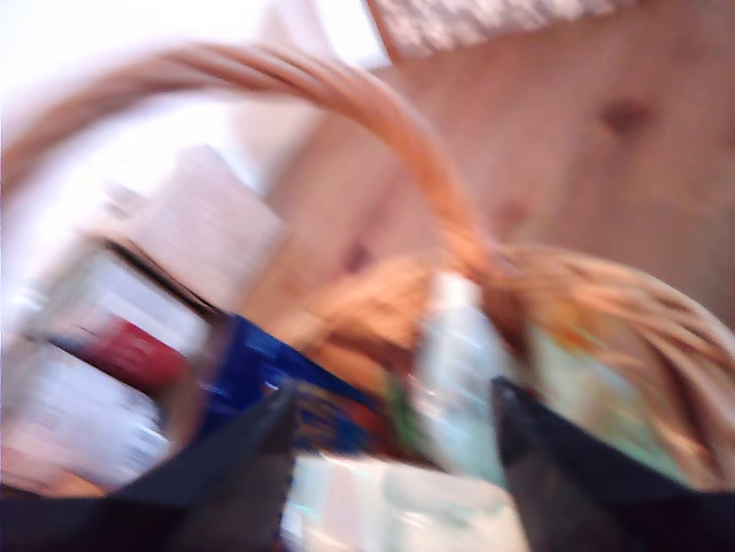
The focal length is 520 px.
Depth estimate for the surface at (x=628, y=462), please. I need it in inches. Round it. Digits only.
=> 3
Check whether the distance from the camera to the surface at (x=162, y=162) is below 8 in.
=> no
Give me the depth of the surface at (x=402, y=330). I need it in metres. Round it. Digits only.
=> 0.25
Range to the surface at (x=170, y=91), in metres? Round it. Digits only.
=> 0.13
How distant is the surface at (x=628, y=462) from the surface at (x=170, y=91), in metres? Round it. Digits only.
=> 0.13
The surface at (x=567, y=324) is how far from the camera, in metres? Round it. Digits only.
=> 0.19
